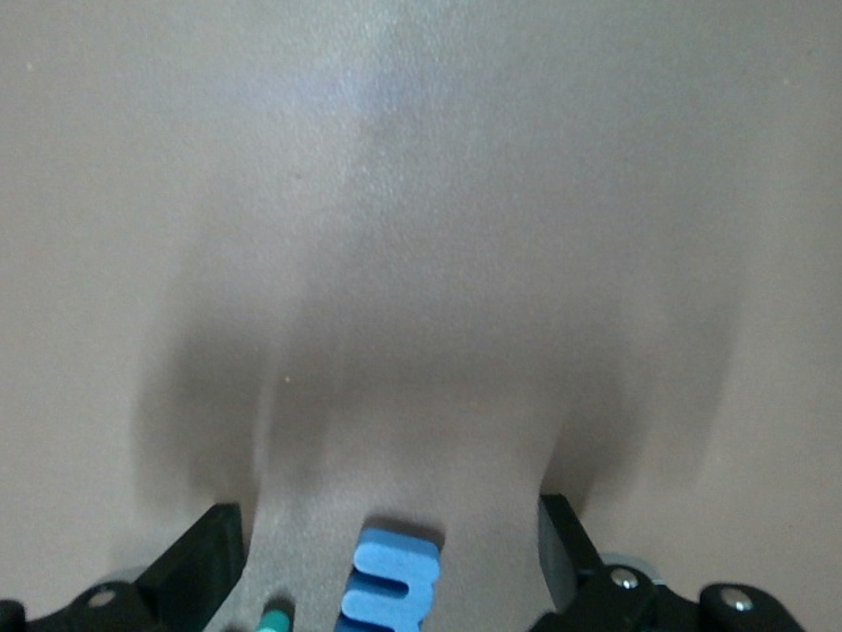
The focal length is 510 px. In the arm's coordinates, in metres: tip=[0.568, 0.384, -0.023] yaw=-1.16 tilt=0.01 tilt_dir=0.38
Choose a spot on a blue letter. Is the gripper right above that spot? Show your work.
Blue letter: pixel (392, 582)
Going straight down, the gripper lands at: (390, 503)
Offset right in the image ≈ 0.001 m
Offset up in the image ≈ -0.013 m
Image right, in the arm's axes = (cos(yaw), sin(yaw)) = (cos(-1.16), sin(-1.16)) = (0.399, -0.917)
Image up, in the arm's axes = (-sin(yaw), cos(yaw)) = (0.917, 0.399)
Move = offset right × image right + offset up × image up = 0.001 × (0.399, -0.917) + (-0.013) × (0.917, 0.399) = (-0.012, -0.006) m
New position = tip + move = (0.568, 0.384) + (-0.012, -0.006) = (0.556, 0.378) m
Distance to move = √((-0.012)² + (-0.006)²) = 0.013 m
Lined up (within 0.02 m)? 0.013 < 0.02, so yes
